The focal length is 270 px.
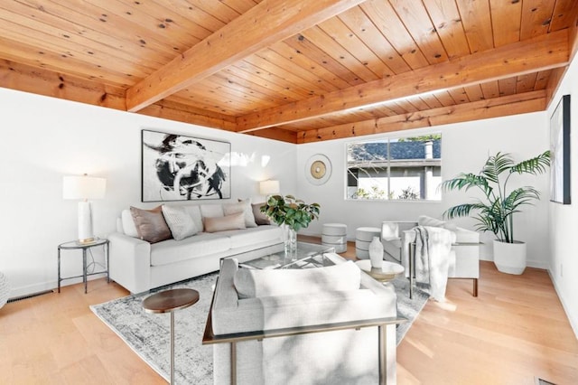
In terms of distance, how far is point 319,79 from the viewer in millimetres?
3240

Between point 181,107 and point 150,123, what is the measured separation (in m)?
0.56

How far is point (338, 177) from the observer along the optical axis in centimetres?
575

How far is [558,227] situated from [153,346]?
397 centimetres

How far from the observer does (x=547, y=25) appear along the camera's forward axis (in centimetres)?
222

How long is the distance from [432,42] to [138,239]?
3533 millimetres

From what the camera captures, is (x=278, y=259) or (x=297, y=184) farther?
(x=297, y=184)

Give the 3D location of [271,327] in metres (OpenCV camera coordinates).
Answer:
(-0.07, 0.55, 1.11)

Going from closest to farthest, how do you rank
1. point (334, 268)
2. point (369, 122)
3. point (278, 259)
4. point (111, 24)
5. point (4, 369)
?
point (334, 268), point (4, 369), point (111, 24), point (278, 259), point (369, 122)

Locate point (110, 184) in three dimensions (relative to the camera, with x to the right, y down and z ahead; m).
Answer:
(-2.27, -0.10, 3.46)

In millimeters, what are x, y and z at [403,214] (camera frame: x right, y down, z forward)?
(2054, 398, 4887)

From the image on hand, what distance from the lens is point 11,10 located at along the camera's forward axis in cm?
195

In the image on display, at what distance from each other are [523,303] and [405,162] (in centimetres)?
283

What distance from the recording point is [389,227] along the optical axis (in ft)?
11.6

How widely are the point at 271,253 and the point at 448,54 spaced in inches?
106

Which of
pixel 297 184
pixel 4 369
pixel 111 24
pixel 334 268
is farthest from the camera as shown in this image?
pixel 297 184

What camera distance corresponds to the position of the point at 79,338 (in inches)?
80.0

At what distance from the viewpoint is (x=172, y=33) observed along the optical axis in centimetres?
226

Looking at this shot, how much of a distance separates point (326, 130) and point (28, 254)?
5.06 metres

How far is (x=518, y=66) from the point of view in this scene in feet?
8.07

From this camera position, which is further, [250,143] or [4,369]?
[250,143]

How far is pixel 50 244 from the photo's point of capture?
302 centimetres

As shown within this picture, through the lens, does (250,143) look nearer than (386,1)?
No
